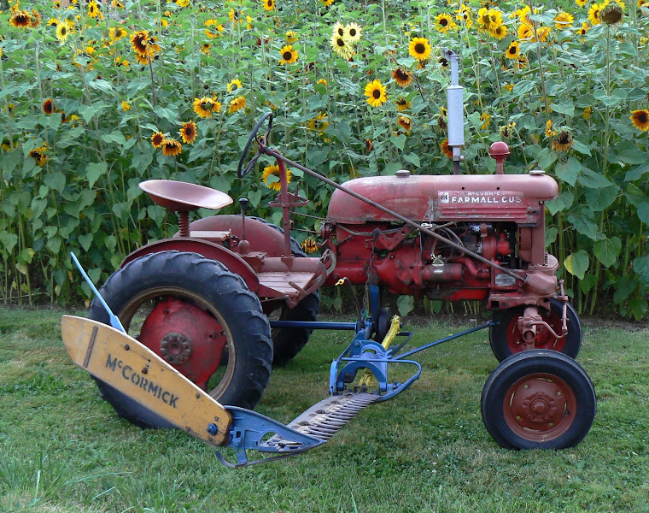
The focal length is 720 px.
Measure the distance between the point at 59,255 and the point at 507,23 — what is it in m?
3.98

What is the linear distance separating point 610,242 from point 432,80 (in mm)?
1792

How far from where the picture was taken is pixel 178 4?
6621 mm

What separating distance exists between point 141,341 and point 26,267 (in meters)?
2.79

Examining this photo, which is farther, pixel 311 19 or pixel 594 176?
pixel 311 19

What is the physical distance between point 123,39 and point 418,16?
2.47 meters

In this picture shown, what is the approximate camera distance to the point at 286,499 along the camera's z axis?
9.30ft

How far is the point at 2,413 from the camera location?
12.5 ft

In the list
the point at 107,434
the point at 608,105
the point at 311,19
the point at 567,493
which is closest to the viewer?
the point at 567,493

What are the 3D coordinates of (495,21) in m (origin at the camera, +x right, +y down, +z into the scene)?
(1.21, -1.65, 5.04)

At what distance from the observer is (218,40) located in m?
6.10

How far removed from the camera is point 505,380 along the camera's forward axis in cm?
319

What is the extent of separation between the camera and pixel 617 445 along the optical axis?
3295 mm

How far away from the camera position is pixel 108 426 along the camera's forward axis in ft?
11.9

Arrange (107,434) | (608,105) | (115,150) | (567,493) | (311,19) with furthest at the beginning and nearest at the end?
(311,19), (115,150), (608,105), (107,434), (567,493)

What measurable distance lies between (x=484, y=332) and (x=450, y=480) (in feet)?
8.58

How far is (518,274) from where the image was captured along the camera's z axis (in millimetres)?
3736

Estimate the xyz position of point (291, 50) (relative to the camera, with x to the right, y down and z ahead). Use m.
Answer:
(-0.25, -1.54, 5.35)

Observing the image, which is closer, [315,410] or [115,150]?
[315,410]

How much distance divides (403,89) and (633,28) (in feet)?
5.72

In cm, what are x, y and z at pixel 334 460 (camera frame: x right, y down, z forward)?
(4, 91, 320)

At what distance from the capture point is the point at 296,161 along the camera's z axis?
5.77m

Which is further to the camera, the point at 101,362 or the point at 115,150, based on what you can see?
the point at 115,150
